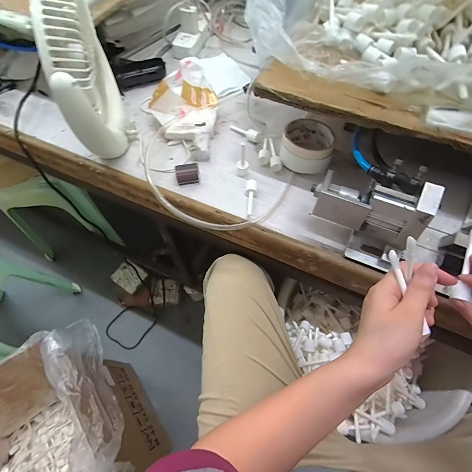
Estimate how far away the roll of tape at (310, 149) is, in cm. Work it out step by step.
Opposite edges: (307, 118), (307, 174)
Physical size ≈ 9.6 cm
Size in the image = 174 − 118 = 56 px
Focal length ≈ 270 px
Depth = focal length × physical size ÷ size in the image = 270 × 9.6 ÷ 56 = 46.3 cm
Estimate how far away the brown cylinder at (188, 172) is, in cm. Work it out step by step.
Opposite edges: (175, 175), (199, 172)
Physical size ≈ 4.0 cm
Size in the image = √((199 − 175)² + (175 − 172)²) = 24 px
Depth = focal length × physical size ÷ size in the image = 270 × 4.0 ÷ 24 = 45.0 cm
